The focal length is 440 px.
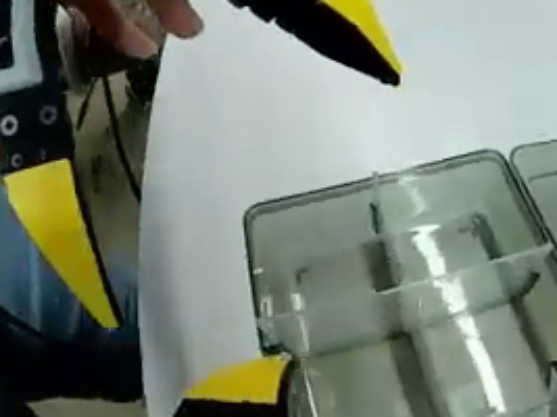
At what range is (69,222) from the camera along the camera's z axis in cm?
11.1

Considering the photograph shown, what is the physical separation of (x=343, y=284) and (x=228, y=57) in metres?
0.211

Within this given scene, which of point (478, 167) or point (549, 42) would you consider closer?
point (478, 167)

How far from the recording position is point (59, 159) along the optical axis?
0.112 m

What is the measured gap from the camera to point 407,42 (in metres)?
0.297

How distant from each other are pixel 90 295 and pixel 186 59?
0.904ft

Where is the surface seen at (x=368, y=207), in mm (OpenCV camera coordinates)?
(41, 0, 197)

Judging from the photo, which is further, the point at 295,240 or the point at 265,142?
the point at 265,142

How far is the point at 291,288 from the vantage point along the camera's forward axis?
0.706 ft

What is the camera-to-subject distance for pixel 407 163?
0.783ft

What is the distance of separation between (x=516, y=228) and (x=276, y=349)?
0.115 meters

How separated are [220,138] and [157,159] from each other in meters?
0.046

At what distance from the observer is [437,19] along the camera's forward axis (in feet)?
1.001

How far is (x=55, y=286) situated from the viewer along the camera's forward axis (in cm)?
33.8

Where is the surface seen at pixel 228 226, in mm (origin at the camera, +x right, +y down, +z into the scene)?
(-28, 10, 247)

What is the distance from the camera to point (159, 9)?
0.175m

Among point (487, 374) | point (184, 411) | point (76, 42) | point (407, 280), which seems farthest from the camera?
point (76, 42)

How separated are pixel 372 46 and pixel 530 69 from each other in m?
0.172

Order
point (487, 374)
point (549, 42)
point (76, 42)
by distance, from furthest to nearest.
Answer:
point (76, 42), point (549, 42), point (487, 374)

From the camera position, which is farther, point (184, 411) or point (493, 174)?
point (493, 174)

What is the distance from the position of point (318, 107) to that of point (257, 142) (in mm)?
46

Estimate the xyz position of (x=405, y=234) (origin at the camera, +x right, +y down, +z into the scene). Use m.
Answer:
(0.063, 0.014, 0.214)

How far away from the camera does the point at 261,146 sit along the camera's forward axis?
27.2cm
